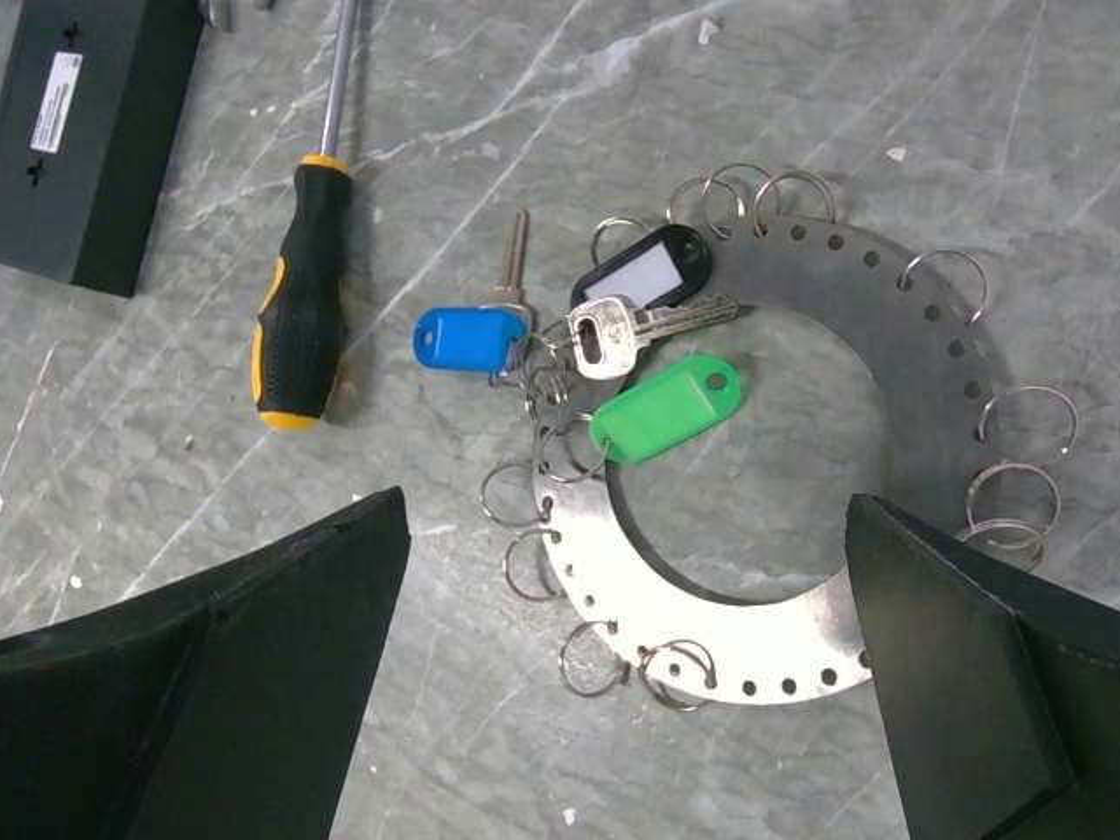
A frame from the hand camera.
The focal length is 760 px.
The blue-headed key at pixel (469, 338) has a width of 0.022 m.
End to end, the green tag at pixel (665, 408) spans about 0.049 m.
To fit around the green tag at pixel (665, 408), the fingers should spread 0.022 m.
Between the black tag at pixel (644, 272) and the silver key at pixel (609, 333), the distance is 0.022 m.
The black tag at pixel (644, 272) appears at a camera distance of 0.233 m.
